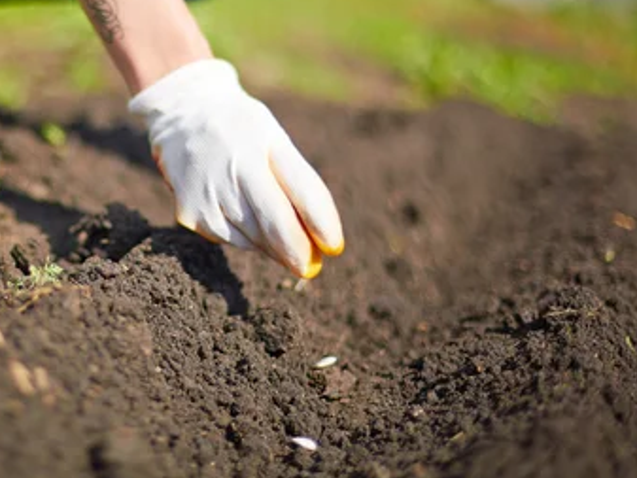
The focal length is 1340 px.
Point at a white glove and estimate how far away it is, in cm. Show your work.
Location: (237, 169)
Endpoints: (157, 82), (320, 271)
Size in the image = √((320 − 157)² + (271 − 82)²) = 250 px
Real size ≈ 16.5 cm
Depth = focal length × real size ÷ size in the image = 1340 × 16.5 ÷ 250 = 88.4 cm
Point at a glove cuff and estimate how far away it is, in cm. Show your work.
Location: (186, 87)
Endpoints: (129, 108), (235, 70)
Size in the image = √((235 − 129)² + (108 − 70)²) = 113 px
Real size ≈ 7.5 cm
Depth = focal length × real size ÷ size in the image = 1340 × 7.5 ÷ 113 = 88.9 cm
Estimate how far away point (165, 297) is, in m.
0.859
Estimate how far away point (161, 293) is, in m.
0.858
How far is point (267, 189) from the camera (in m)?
0.870
